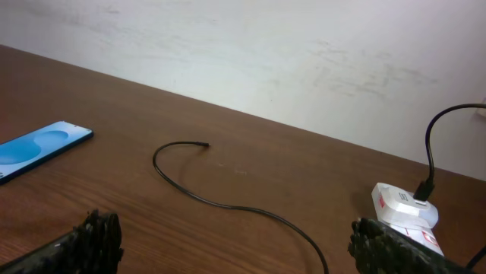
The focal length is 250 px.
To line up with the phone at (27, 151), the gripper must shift left.
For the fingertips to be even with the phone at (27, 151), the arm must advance two hundred forty-three millimetres.
